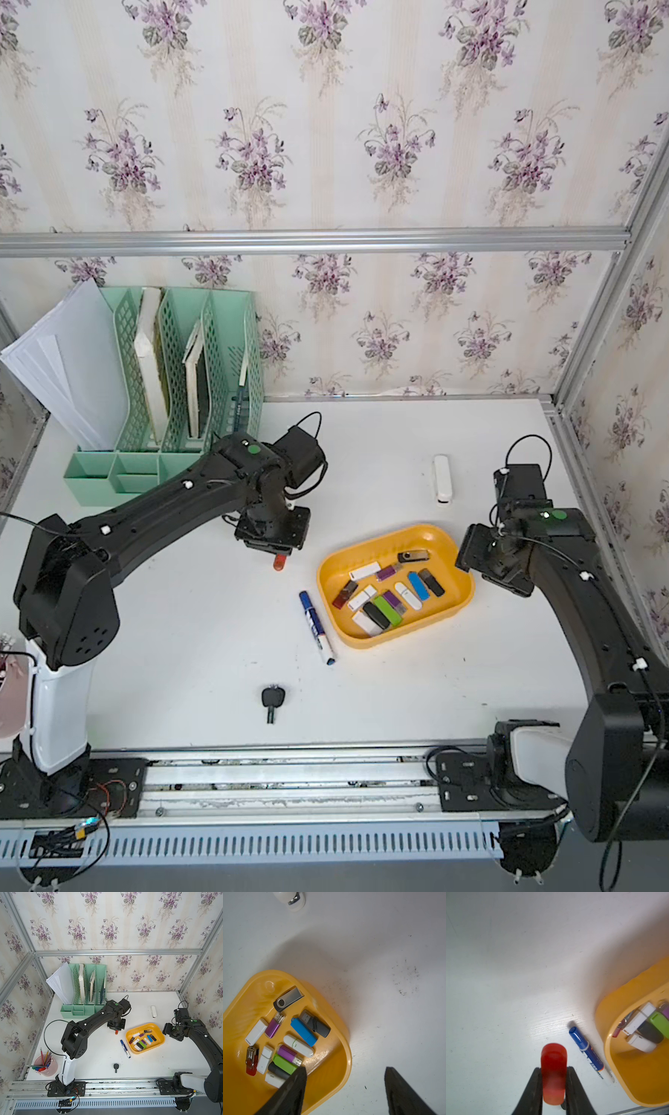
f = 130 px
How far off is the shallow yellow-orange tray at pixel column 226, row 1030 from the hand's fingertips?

Something like 19.9 cm.

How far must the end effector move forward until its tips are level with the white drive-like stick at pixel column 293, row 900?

14.7 cm in the pointing direction.

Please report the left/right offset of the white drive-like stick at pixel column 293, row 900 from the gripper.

That's 6.8 cm left.

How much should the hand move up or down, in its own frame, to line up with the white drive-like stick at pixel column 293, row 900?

I'd say 12.9 cm up.

